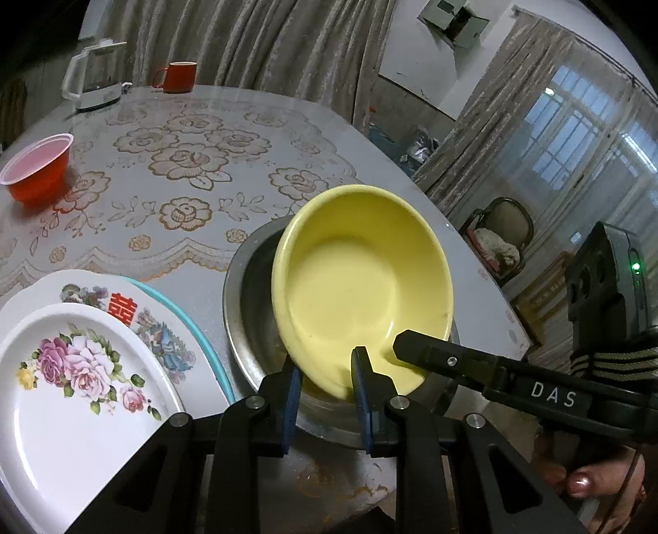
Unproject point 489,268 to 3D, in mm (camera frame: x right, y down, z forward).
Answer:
(1167, -134, 1549)

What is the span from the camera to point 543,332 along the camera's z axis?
146.3cm

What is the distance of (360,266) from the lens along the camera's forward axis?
17.3 centimetres

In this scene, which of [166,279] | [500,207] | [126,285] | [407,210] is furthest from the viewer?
[500,207]

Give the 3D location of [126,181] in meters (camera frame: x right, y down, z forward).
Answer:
(-0.235, -0.124, 0.207)

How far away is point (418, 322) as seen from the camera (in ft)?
0.54

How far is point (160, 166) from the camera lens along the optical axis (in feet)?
0.80

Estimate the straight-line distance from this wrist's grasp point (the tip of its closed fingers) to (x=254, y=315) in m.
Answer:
0.05

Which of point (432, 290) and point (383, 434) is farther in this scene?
point (432, 290)

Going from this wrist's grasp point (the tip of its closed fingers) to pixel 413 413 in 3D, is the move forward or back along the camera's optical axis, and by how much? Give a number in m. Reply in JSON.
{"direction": "back", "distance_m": 0.060}

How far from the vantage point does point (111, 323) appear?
0.326 ft

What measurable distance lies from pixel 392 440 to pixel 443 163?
8.522ft

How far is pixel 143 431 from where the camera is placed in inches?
3.68

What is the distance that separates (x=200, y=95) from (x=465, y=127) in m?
2.32

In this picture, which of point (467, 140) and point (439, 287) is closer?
point (439, 287)

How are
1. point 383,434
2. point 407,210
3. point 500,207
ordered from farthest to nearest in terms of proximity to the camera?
point 500,207 → point 407,210 → point 383,434

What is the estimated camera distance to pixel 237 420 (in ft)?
0.23

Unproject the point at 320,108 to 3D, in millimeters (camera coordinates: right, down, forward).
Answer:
(-22, -602, 697)

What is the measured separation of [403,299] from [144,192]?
11.03 inches

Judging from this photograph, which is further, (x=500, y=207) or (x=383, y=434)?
(x=500, y=207)

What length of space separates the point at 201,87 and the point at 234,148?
47.1 cm

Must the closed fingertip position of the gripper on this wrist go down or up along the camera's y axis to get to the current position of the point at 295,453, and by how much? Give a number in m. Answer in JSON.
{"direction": "down", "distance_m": 0.073}

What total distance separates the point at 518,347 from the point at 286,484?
0.41 meters

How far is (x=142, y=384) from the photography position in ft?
0.34

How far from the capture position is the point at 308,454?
0.462 feet

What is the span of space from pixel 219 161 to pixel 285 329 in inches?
11.66

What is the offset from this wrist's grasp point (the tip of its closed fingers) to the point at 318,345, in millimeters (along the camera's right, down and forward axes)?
(-5, 0, 15)
